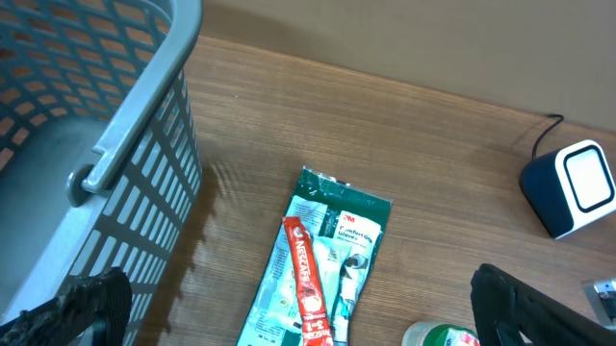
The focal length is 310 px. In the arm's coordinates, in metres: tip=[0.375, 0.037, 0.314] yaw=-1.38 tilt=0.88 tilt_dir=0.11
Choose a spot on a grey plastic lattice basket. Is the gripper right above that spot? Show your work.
Grey plastic lattice basket: at (101, 163)
Where the gripper would land: (282, 304)
Gap right in the image ~ -0.100 m
Gap up in the image ~ 0.059 m
Image right, in the arm's axes = (cos(yaw), sin(yaw)) = (cos(-1.38), sin(-1.38)) = (0.190, -0.982)
Image up, in the arm's axes = (-sin(yaw), cos(yaw)) = (0.982, 0.190)
Move = gap right * image right + gap up * image up = -0.100 * (0.190, -0.982) + 0.059 * (0.982, 0.190) = (0.039, 0.109) m
Target = tip + move = (0.375, 0.037) + (0.039, 0.109) = (0.414, 0.146) m
Length of the move = sqrt(0.039**2 + 0.109**2) = 0.116 m
Lined up (within 0.02 m)? 0.116 >= 0.02, so no
